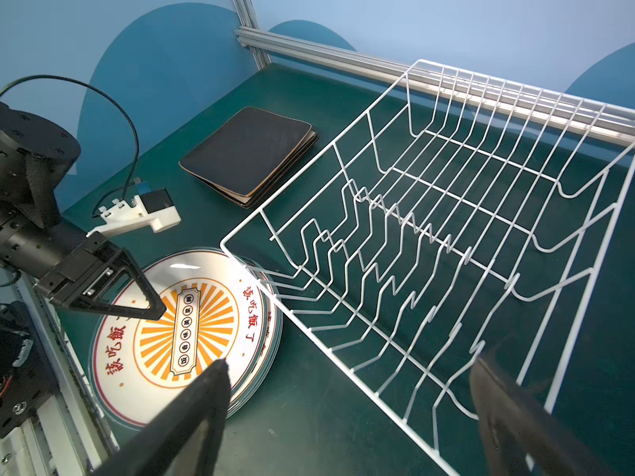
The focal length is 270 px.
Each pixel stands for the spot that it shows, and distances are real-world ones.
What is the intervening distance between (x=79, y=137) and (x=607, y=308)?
99.4 centimetres

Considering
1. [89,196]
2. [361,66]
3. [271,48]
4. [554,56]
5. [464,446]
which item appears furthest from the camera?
[271,48]

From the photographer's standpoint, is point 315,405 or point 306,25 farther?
point 306,25

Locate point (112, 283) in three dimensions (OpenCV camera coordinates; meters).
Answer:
(-0.214, 0.043, 0.310)

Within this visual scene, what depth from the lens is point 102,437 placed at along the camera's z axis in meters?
0.38

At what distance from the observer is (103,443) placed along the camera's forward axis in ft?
1.23

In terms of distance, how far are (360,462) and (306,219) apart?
31.0cm

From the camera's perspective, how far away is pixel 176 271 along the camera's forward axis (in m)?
0.42

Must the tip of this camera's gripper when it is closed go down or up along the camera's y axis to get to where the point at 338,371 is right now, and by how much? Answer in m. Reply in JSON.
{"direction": "down", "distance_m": 0.110}

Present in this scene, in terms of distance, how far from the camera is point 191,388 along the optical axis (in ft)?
0.29

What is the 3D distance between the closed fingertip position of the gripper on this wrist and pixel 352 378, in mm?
156

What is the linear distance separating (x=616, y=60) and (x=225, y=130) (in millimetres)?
680

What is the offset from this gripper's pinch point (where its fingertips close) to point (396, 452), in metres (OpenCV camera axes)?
(0.076, 0.167, 0.192)

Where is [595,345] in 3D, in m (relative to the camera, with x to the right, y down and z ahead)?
(0.321, 0.116, 0.284)

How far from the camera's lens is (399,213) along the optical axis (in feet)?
1.36

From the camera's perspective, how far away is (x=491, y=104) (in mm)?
409

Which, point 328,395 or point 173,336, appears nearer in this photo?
point 328,395

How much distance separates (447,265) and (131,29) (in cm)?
80.1

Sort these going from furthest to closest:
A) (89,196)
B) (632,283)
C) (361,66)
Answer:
(89,196), (361,66), (632,283)

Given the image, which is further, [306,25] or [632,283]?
[306,25]

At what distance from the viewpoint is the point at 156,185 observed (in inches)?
24.02

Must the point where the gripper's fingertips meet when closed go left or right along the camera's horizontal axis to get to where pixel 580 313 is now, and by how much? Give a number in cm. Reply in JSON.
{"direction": "right", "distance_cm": 21.4}

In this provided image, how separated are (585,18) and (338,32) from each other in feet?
1.52

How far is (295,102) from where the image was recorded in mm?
660

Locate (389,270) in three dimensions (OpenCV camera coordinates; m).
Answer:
(0.105, 0.042, 0.377)

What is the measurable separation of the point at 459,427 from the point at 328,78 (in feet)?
2.38

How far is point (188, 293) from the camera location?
16.19 inches
